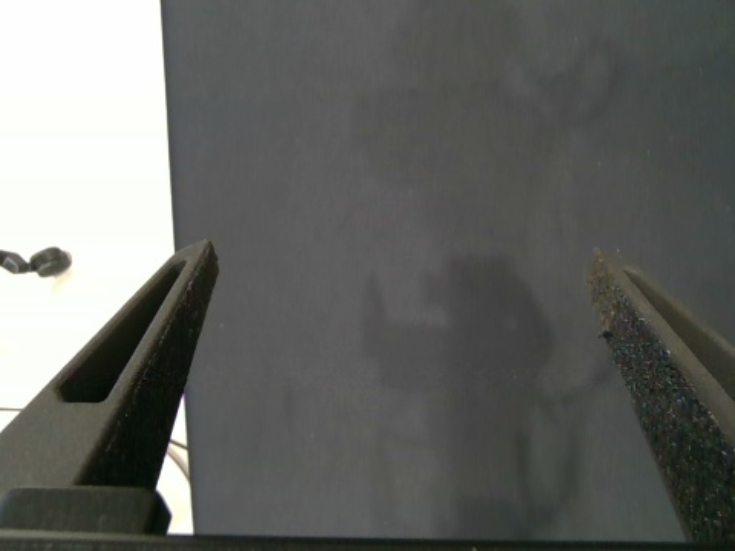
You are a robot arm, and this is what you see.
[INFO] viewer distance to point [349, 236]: 36.6cm
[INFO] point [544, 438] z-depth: 34.6cm
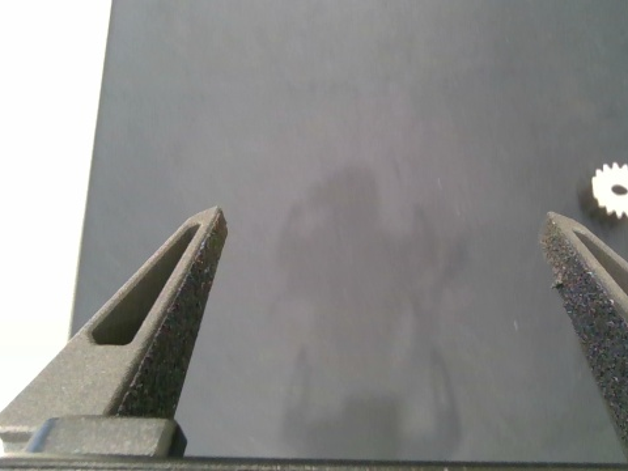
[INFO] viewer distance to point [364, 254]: 35.2cm
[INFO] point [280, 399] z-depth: 32.6cm
